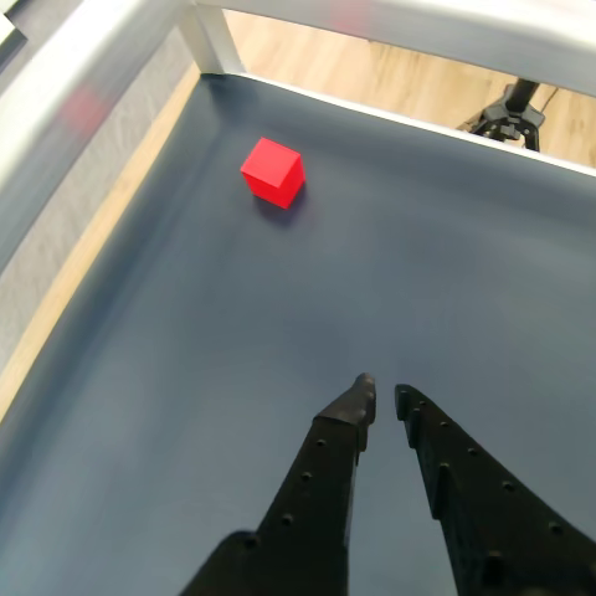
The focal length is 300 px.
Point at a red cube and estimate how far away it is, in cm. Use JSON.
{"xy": [273, 171], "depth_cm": 20.3}
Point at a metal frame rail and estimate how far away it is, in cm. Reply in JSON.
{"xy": [476, 32], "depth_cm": 15.9}
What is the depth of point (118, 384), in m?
0.20
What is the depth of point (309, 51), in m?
1.18
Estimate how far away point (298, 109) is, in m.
0.25
